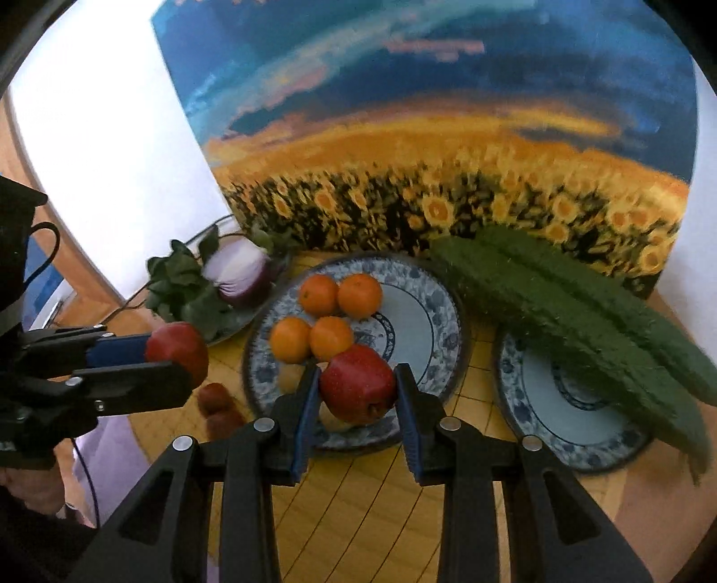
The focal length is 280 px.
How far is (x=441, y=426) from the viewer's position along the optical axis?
0.244ft

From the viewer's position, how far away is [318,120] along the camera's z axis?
19.0cm

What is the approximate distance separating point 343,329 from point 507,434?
12.8 centimetres

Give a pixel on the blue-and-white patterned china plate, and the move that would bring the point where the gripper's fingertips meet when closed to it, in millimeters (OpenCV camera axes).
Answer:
(430, 314), offset (52, -26, 71)

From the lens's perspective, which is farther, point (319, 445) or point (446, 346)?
point (446, 346)

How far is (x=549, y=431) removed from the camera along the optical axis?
0.394 ft

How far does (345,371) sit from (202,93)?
0.315 metres

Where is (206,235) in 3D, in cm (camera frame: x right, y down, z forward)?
(-17.2, -7.3, 27.1)

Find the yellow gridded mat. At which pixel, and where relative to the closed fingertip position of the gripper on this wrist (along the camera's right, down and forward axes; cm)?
(359, 502), offset (-0.1, 8.4, 0.4)

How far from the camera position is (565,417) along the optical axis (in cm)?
12.3

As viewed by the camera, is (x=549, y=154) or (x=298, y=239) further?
(x=298, y=239)

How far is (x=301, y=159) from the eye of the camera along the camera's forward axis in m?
0.229

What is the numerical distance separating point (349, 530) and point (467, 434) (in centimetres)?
11.5

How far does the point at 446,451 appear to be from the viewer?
69 millimetres

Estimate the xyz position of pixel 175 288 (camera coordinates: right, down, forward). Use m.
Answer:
(-0.179, -0.012, 0.228)

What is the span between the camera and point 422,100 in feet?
0.482

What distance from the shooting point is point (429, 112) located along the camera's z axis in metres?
0.152

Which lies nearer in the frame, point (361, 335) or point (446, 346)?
point (446, 346)

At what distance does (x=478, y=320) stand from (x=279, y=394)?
157 mm
